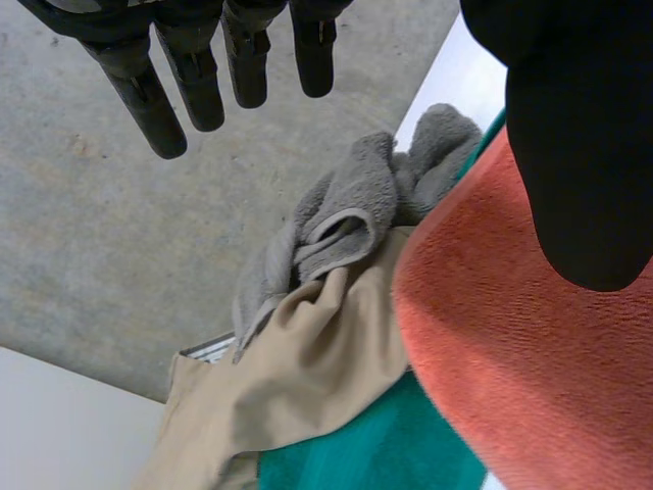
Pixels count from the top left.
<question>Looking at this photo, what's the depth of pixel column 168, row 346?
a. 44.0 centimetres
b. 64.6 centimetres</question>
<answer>b</answer>
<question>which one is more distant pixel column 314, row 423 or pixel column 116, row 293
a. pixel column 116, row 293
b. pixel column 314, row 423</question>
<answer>a</answer>
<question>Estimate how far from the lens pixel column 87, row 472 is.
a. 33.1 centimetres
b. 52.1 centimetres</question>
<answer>b</answer>
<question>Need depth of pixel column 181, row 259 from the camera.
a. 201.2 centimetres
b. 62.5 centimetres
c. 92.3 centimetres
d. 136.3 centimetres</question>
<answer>b</answer>
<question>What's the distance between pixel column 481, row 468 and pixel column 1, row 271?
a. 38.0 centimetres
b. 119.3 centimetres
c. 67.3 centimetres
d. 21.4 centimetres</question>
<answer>c</answer>
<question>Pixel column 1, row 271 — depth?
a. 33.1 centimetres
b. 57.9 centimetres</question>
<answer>b</answer>
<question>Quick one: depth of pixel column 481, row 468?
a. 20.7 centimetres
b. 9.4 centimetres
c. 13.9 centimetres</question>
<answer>a</answer>
